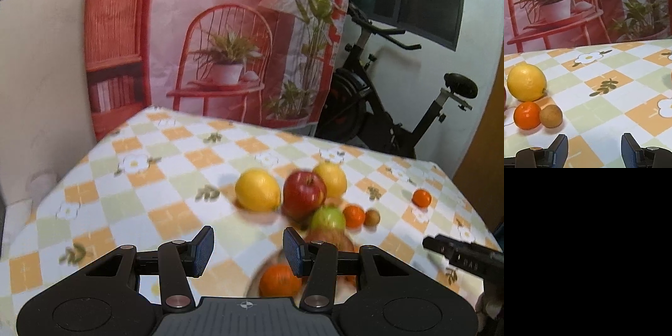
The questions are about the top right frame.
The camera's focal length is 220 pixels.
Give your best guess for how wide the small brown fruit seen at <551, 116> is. approx. 2.7 centimetres
